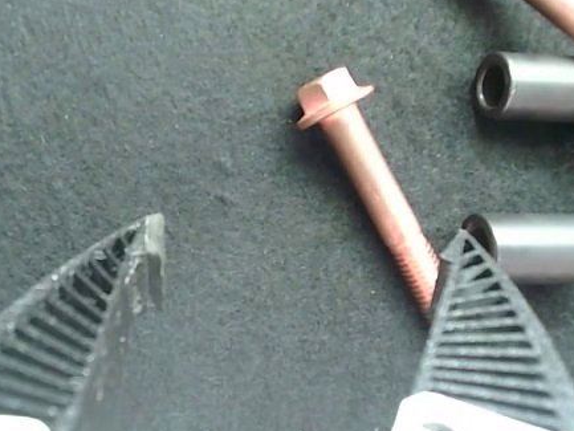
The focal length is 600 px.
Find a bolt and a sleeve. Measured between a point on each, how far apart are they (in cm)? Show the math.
Bolt: pixel (369, 182), depth ≈ 15.1 cm
Sleeve: pixel (552, 247), depth ≈ 14.7 cm
Offset across the image ≈ 4.6 cm
Depth offset = 15.1 - 14.7 = 0.4 cm
Total distance = √(offset across the image² + depth offset²) = √(4.6² + 0.4²) = 4.6 cm
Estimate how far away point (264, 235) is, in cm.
15.5
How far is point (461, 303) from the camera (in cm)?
10.7
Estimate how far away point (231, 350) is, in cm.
14.9
